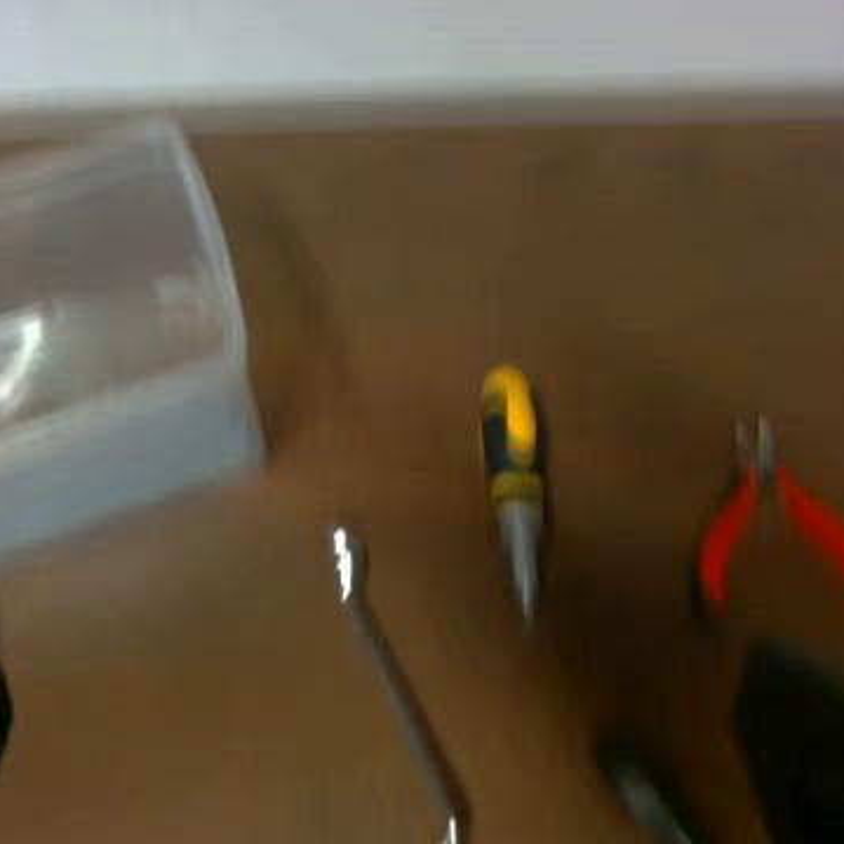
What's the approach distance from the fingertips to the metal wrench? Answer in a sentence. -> The forward distance from the fingertips along the gripper's pointing direction to the metal wrench is 238 millimetres.
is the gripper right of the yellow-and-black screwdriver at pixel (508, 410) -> no
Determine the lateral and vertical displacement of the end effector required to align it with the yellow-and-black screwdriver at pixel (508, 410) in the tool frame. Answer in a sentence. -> The in-plane displacement from the gripper axis to the yellow-and-black screwdriver at pixel (508, 410) amounts to 68 millimetres to the right and 79 millimetres down.
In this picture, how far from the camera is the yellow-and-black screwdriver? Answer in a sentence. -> In camera coordinates, the yellow-and-black screwdriver has a depth of 369 millimetres.
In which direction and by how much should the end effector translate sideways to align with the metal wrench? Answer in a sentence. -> For the fingers to line up with the metal wrench, the hand should shift 9 millimetres to the left.
